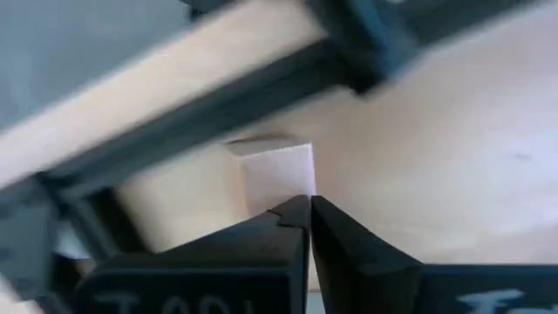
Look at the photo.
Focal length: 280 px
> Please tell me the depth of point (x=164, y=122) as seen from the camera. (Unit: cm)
12 cm.
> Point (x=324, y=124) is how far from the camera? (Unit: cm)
13 cm.
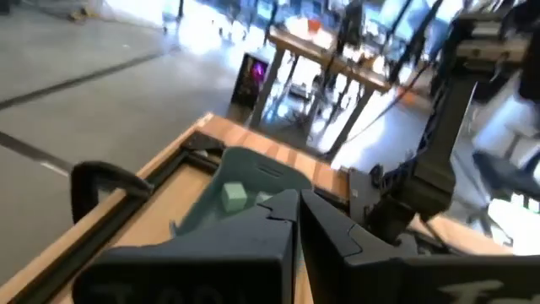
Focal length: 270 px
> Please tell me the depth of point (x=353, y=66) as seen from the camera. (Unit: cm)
158 cm.
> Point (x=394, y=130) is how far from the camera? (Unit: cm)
335 cm.
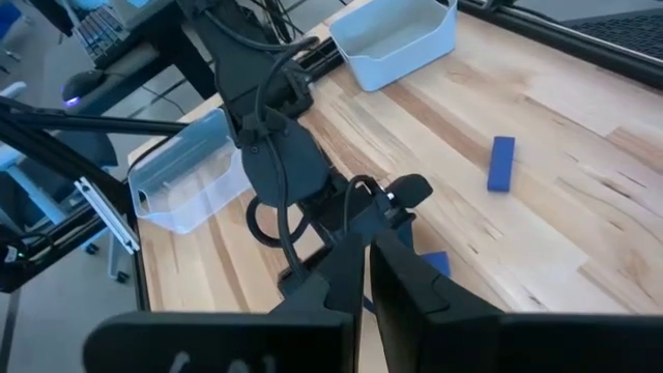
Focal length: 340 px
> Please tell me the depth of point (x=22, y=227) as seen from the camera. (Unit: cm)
138 cm.
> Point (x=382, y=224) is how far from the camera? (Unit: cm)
30 cm.
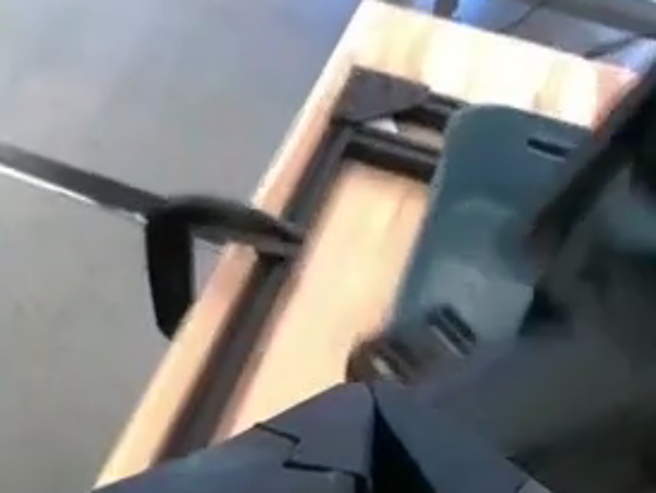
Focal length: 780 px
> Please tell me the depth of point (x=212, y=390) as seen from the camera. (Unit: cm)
43 cm.
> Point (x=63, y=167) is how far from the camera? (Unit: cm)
163 cm.
